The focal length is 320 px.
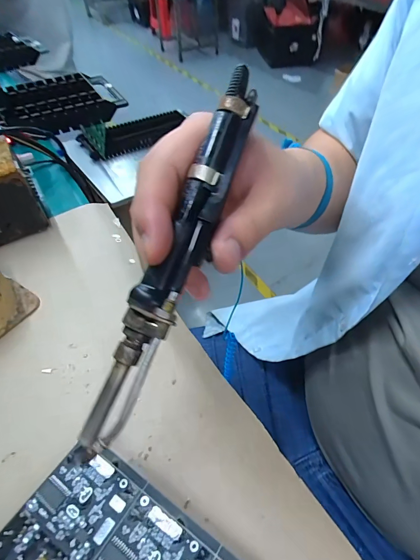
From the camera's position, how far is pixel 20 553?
0.149 m

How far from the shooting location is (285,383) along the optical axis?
38.2 centimetres

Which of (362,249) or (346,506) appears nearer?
(362,249)

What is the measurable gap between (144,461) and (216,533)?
58 millimetres

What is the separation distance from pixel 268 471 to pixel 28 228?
1.020 ft

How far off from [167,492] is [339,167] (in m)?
0.316

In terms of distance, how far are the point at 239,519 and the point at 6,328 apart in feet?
0.734

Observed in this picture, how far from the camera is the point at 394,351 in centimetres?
23.1

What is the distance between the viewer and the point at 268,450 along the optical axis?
205 millimetres

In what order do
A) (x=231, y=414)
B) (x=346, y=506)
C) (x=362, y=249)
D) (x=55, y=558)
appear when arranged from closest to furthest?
(x=55, y=558)
(x=231, y=414)
(x=362, y=249)
(x=346, y=506)

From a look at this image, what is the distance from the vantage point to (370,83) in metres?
0.278

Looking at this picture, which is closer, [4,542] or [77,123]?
[4,542]

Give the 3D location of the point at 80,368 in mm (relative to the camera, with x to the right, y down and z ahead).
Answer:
(-98, 67, 240)

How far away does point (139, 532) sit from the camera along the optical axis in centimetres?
15.3

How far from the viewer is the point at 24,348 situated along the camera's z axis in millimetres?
252

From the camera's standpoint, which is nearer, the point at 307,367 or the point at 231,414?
the point at 231,414

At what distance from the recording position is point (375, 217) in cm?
24.1

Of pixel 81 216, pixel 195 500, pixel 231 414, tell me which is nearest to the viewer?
pixel 195 500

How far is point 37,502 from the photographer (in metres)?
0.162

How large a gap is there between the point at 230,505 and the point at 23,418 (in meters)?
0.149

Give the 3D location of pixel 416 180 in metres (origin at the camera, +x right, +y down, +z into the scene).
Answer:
(0.134, -0.064, 0.203)

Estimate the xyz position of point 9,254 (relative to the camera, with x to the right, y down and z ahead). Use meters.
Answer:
(-0.200, -0.025, 0.325)
